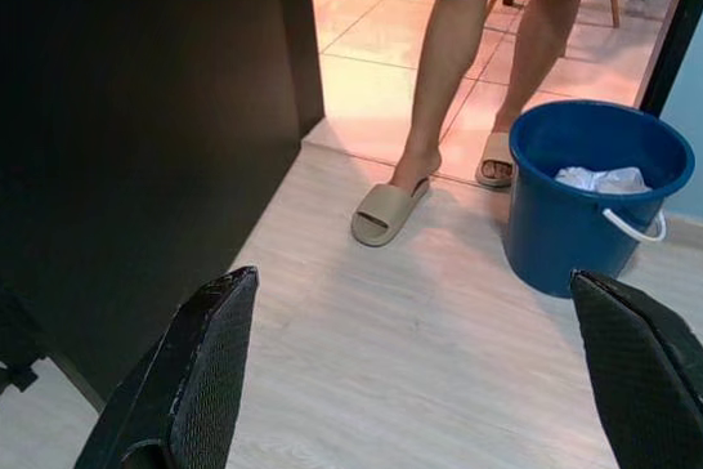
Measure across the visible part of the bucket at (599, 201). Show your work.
True size ≈ 22.4 cm
Edges: (512, 194), (662, 206)
Size in pixels = sqrt((662 - 512)^2 + (206 - 194)^2) = 150 px
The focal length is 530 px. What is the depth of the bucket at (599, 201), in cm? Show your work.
Depth = focal length * true size / size in pixels = 530 * 22.4 / 150 = 79.1 cm
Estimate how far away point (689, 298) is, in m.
0.915
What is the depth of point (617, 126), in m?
0.917
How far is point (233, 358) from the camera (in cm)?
9.4
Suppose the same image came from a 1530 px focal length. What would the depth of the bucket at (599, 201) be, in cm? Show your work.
Depth = focal length * true size / size in pixels = 1530 * 22.4 / 150 = 228.5 cm
